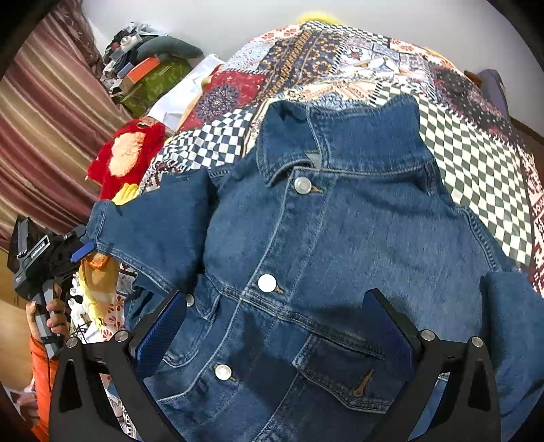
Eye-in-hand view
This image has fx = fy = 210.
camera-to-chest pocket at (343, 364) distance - 143mm
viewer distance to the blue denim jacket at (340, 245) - 181mm
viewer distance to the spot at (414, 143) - 146mm
